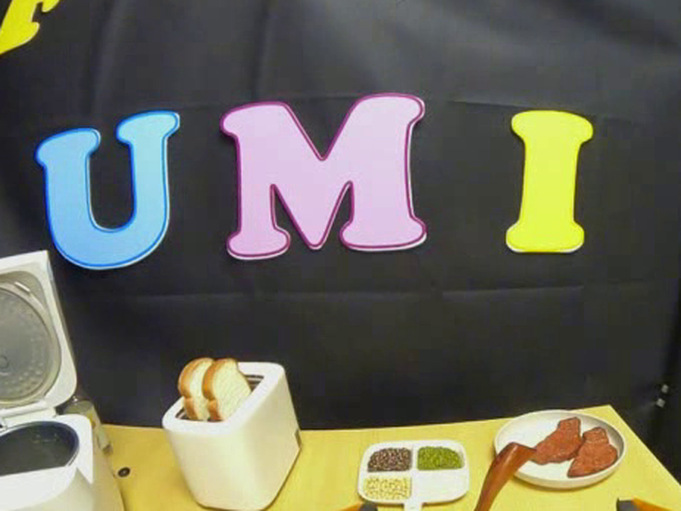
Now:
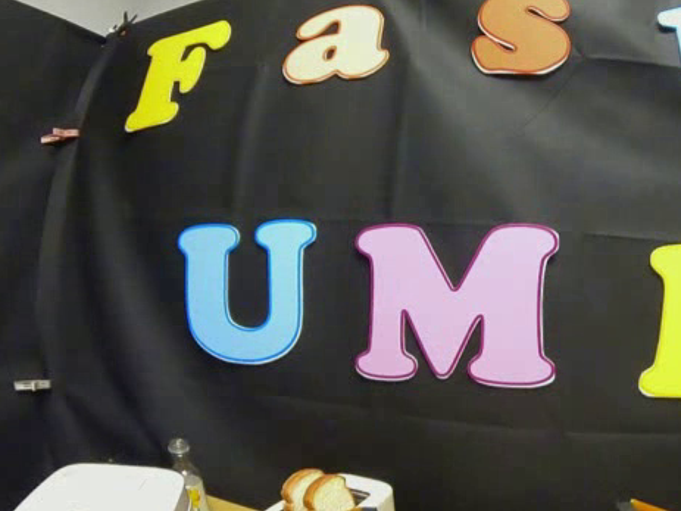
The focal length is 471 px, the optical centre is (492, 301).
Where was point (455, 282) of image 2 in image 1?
[323, 151]
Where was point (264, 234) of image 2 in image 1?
[125, 130]
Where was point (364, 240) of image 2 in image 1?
[229, 122]
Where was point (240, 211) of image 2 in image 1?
[101, 113]
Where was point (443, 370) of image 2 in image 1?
[316, 240]
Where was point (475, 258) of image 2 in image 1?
[343, 127]
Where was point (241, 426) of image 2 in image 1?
[112, 333]
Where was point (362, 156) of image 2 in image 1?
[227, 42]
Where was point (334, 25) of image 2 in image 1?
out of view
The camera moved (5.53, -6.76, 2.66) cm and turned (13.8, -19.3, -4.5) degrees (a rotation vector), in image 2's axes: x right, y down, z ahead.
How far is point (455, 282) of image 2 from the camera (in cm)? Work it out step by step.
In image 1: (323, 151)
Lens distortion: too large to triangulate
Depth by eye ≈ 81.1 cm
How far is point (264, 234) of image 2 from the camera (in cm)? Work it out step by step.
In image 1: (125, 130)
Lens distortion: too large to triangulate
Depth by eye ≈ 82.6 cm
